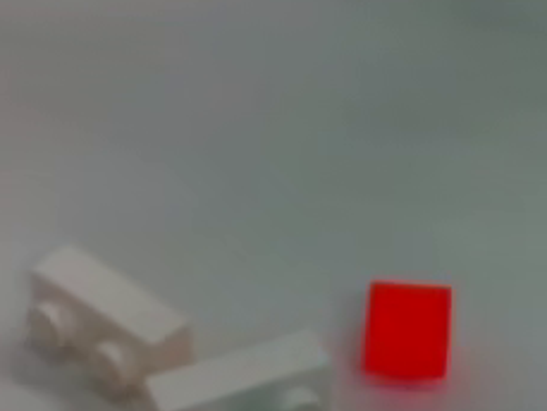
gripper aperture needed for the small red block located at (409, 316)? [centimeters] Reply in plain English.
A gripper closing on the small red block located at (409, 316) needs an opening of about 1.6 cm.
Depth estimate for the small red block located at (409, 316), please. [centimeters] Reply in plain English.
The distance from the camera to the small red block located at (409, 316) is 27.0 cm.
